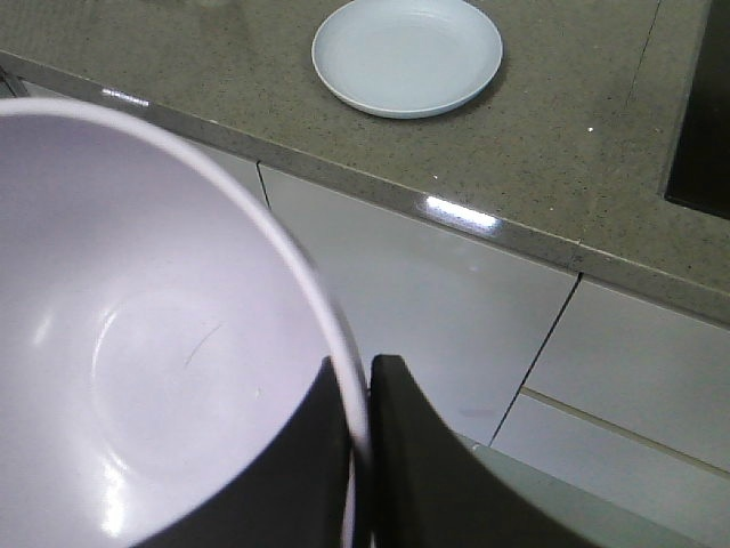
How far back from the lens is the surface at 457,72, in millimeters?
667
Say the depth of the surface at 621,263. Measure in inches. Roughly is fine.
21
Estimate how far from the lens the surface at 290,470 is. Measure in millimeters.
74
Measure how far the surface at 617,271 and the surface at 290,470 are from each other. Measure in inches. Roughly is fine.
21
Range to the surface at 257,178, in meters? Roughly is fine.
0.72
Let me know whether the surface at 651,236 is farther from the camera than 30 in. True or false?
False
